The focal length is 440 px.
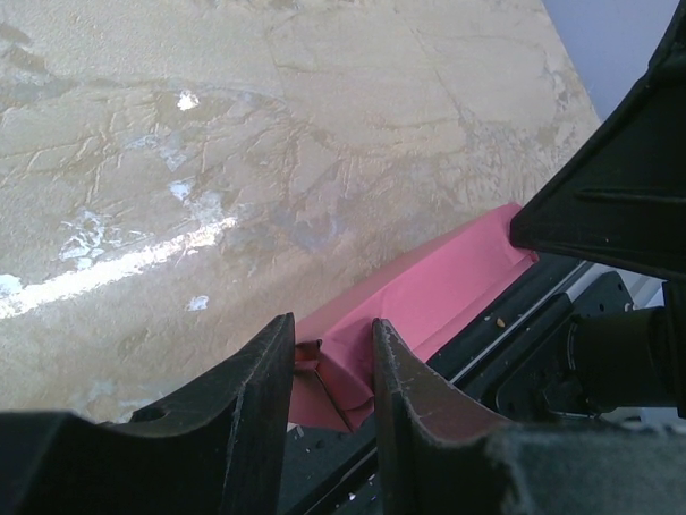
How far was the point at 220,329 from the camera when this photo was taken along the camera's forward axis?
20.0cm

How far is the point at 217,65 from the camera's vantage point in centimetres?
23.3

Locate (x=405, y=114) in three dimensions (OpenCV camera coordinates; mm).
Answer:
(42, -97, 297)

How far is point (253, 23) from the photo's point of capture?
0.826 ft

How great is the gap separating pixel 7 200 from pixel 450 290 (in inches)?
6.80

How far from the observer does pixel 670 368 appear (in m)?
0.248

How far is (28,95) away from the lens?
0.184m

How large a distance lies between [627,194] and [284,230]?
0.152 metres

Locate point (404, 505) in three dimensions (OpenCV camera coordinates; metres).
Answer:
(0.008, 0.033, 0.057)

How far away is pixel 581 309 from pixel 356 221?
20.2 cm

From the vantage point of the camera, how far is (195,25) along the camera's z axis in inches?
9.15

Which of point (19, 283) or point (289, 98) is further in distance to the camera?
point (289, 98)

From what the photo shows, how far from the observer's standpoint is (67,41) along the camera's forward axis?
19.7cm

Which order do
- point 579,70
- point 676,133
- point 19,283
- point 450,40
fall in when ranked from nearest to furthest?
point 676,133, point 19,283, point 450,40, point 579,70

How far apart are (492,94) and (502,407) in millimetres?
243

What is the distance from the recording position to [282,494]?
0.204m

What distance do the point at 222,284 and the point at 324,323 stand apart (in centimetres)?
7.7

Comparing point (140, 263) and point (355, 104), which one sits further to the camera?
point (355, 104)

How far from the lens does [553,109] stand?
39.8 cm

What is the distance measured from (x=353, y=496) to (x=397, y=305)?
0.113 m

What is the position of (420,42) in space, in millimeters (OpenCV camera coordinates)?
(57, -159, 324)

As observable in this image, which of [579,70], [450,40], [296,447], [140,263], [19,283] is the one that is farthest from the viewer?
[579,70]
